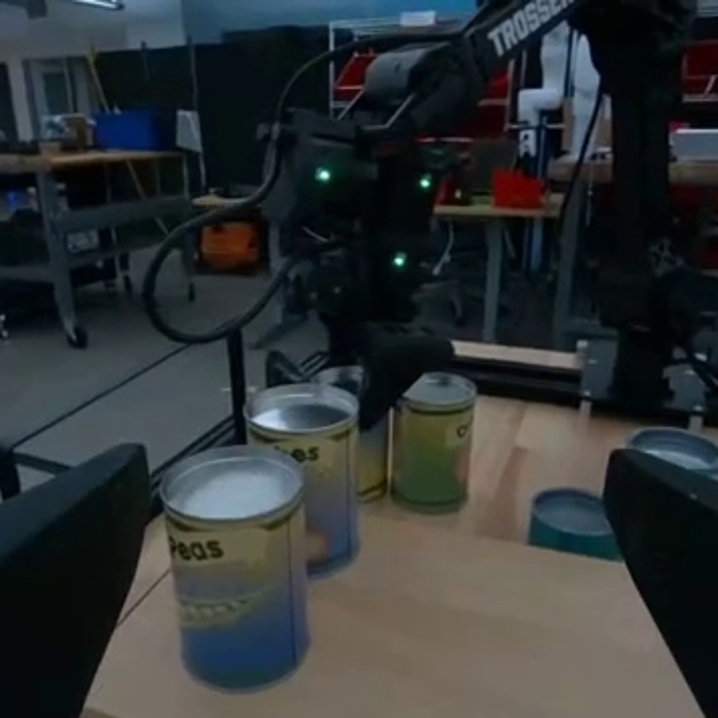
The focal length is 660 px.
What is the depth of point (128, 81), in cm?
427.9
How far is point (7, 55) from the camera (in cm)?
449.1
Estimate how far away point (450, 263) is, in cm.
354.6
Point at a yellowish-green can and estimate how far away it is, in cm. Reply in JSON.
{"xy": [435, 407], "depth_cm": 50.9}
